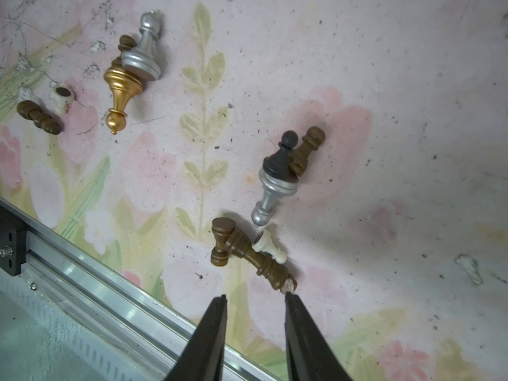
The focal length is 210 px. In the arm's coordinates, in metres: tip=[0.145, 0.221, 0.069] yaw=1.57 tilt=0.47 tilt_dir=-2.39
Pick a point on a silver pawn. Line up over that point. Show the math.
Silver pawn: pixel (138, 58)
Spot straight below the gripper: (279, 256)
Error right in the image ≈ -0.094 m
Error up in the image ≈ 0.122 m
Image right, in the arm's axes = (cos(yaw), sin(yaw)) = (cos(1.57), sin(1.57)) = (0.001, 1.000)
Image up, in the arm's axes = (-sin(yaw), cos(yaw)) = (-1.000, 0.001)
Move = error right * image right + error up * image up = -0.094 * (0.001, 1.000) + 0.122 * (-1.000, 0.001) = (-0.122, -0.094) m
Target = tip + move = (0.145, 0.221) + (-0.122, -0.094) = (0.023, 0.127) m
Length of the move = sqrt((-0.122)^2 + (-0.094)^2) = 0.154 m
Lined up before the move (within 0.02 m)? 0.154 >= 0.02, so no
